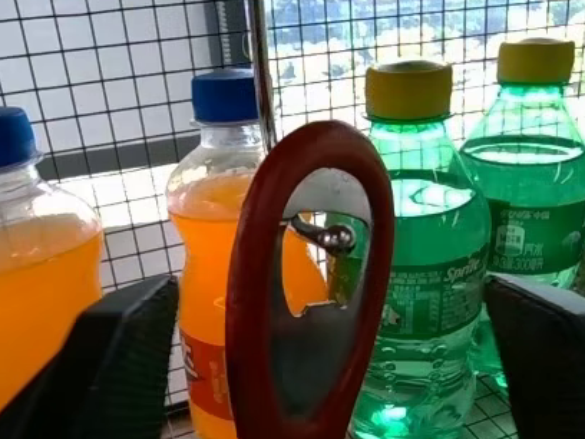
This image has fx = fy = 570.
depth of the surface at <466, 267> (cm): 21.4
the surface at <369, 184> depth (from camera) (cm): 10.9
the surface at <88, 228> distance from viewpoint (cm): 19.3
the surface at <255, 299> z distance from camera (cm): 8.9
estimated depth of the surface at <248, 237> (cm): 8.9
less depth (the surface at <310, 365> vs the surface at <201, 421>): surface at <310, 365>
